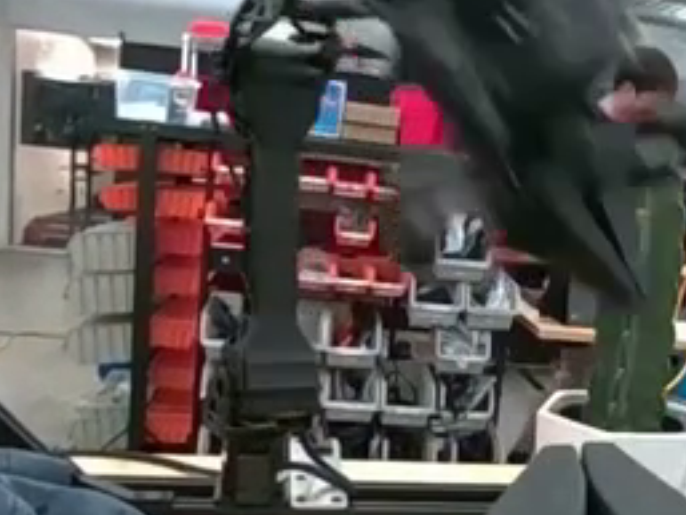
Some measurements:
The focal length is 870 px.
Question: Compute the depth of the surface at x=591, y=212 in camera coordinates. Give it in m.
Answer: 0.42

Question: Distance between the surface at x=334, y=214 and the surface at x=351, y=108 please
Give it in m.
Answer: 0.28

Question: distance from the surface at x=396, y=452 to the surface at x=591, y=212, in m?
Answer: 2.17

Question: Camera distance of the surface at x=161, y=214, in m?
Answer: 2.65

